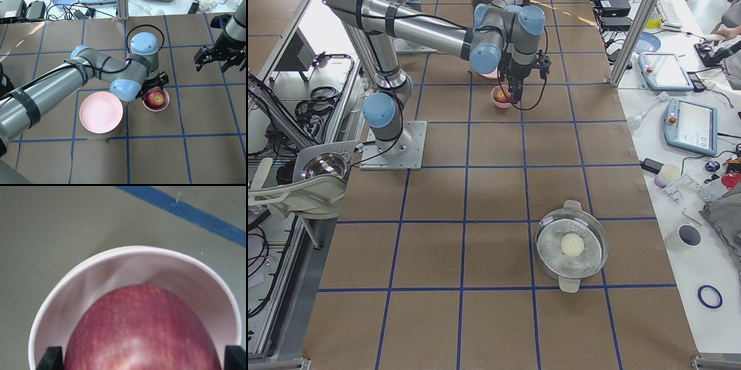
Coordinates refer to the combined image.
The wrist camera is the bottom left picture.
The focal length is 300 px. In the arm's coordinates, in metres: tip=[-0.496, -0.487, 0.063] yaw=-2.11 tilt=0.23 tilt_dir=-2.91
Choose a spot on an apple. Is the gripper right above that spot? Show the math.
Apple: pixel (144, 358)
Where the gripper would land: (142, 358)
Gap right in the picture ≈ -0.005 m
Gap up in the picture ≈ 0.022 m
Picture right, in the arm's axes = (cos(yaw), sin(yaw)) = (cos(-2.11), sin(-2.11)) = (-0.513, -0.858)
Picture up, in the arm's axes = (-sin(yaw), cos(yaw)) = (0.858, -0.513)
Move = gap right × picture right + gap up × picture up = -0.005 × (-0.513, -0.858) + 0.022 × (0.858, -0.513) = (0.021, -0.007) m
New position = tip + move = (-0.496, -0.487) + (0.021, -0.007) = (-0.475, -0.494) m
Distance to move = √(0.021² + (-0.007)²) = 0.022 m
Lined up (within 0.02 m)? 0.022 ≥ 0.02, so no
